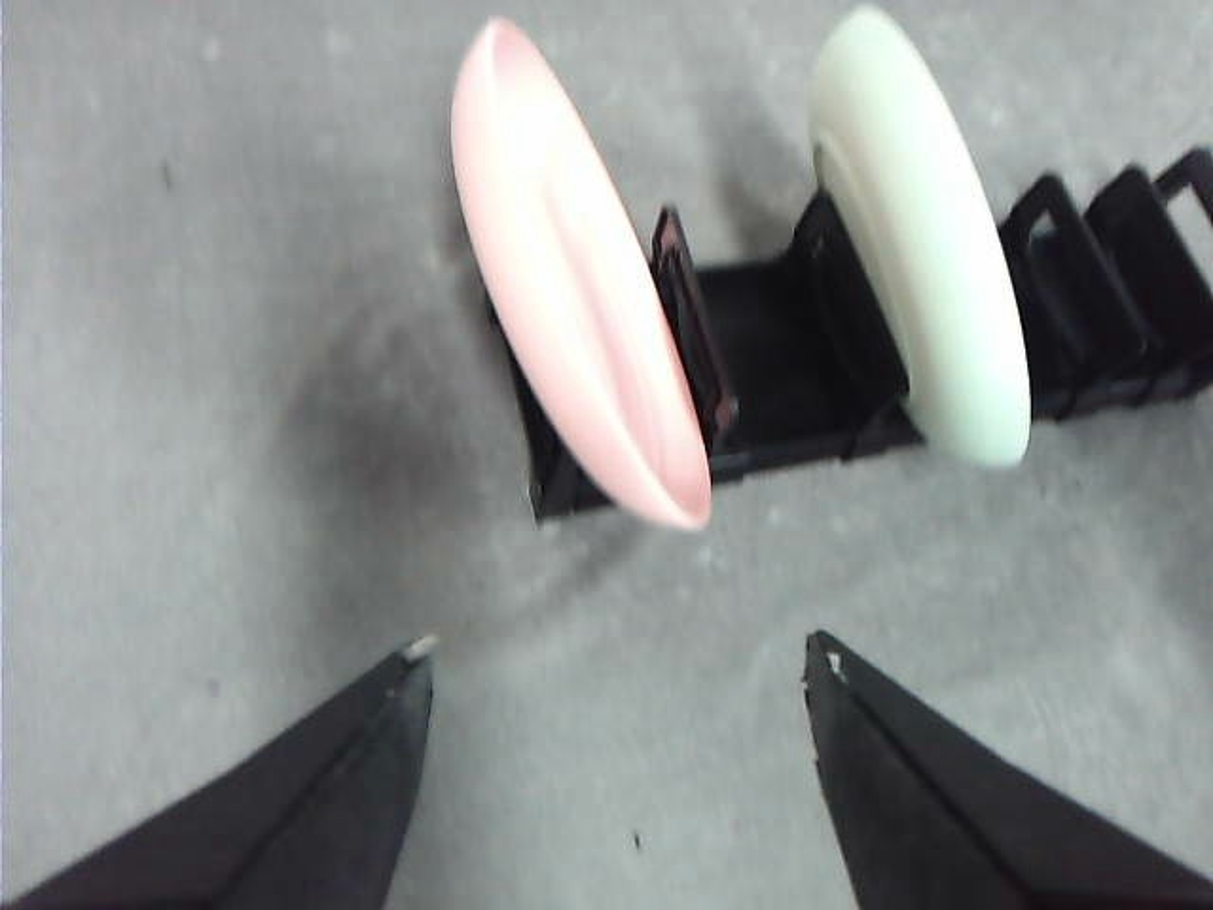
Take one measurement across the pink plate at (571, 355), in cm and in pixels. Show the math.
Physical span ~ 17.3 cm
Edge pixels: (474, 43), (666, 524)
Apparent span = sqrt((666 - 474)**2 + (524 - 43)**2) = 518 px
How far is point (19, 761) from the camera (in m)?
0.319
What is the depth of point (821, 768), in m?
0.114
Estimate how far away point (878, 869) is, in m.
0.097
